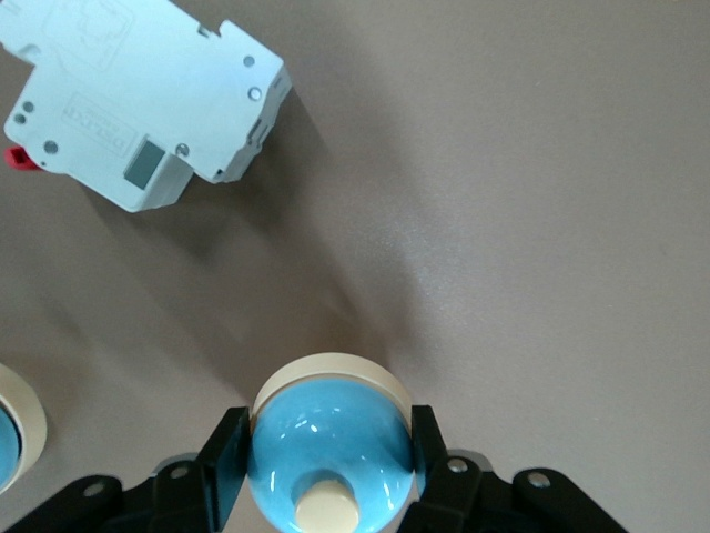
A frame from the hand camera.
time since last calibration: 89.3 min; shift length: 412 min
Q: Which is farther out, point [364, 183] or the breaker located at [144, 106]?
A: Point [364, 183]
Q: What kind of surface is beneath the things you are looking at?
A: A plain greyish-beige surface
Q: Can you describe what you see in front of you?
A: A glossy blue rounded object with a cream rim and a cream knob sits between my two black gripper fingers. A pale boxy device with a red part, which looks like a circuit breaker, lies at the upper left. Part of another blue and cream round object shows at the left edge.
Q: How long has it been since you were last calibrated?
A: 89.3 min
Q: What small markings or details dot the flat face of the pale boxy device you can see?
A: Small round holes or rivets
